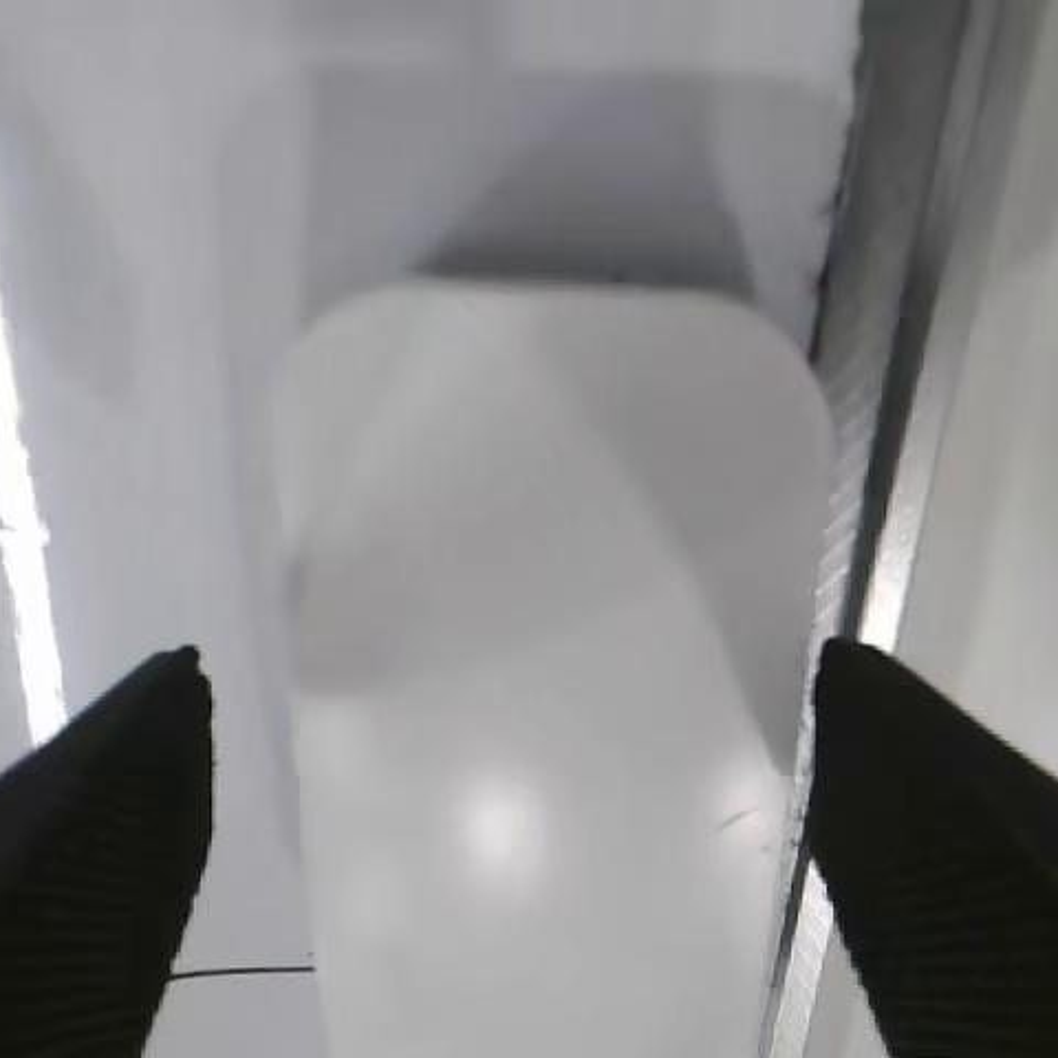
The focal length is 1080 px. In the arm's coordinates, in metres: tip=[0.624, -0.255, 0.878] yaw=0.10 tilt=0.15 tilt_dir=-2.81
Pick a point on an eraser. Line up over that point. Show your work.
Eraser: at (534, 488)
Going straight down, the gripper lands at: (511, 690)
Error right in the image ≈ 0.003 m
Error up in the image ≈ 0.026 m
Image right, in the arm's axes = (cos(yaw), sin(yaw)) = (cos(0.10), sin(0.10)) = (0.995, 0.100)
Image up, in the arm's axes = (-sin(yaw), cos(yaw)) = (-0.100, 0.995)
Move = error right × image right + error up × image up = 0.003 × (0.995, 0.100) + 0.026 × (-0.100, 0.995) = (0.000, 0.026) m
Goal = tip + move = (0.624, -0.255) + (0.000, 0.026) = (0.624, -0.229) m
Distance to move = √(0.000² + 0.026²) = 0.026 m
Lined up to begin with (within 0.02 m)? 0.026 ≥ 0.02, so no
